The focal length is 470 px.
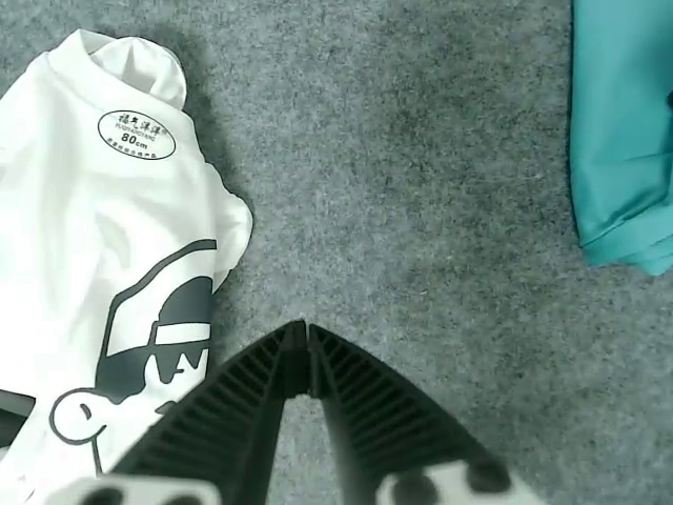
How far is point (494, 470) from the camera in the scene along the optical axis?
0.076 metres

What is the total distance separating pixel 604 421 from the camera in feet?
0.852

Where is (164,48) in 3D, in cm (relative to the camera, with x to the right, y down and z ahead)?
(-8.1, -9.7, 22.6)

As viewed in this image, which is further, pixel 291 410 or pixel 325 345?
pixel 291 410

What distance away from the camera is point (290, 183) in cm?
25.4

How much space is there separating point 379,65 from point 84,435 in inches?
8.66

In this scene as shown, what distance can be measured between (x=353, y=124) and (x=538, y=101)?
96 mm

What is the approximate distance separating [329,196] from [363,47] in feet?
0.256

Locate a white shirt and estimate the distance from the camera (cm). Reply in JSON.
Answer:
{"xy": [105, 241], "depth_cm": 18.9}

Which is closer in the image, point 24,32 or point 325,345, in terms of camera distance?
point 325,345

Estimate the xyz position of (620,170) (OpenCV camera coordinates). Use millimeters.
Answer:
(134, -39, 223)

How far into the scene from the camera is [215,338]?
10.36 inches

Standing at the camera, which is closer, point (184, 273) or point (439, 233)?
point (184, 273)

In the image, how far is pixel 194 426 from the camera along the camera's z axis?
91mm

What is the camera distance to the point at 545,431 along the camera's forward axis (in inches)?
10.29

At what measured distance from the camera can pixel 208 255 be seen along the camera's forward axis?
0.724 feet

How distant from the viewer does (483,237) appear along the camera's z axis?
0.253 meters

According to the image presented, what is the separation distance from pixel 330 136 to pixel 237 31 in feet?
0.238
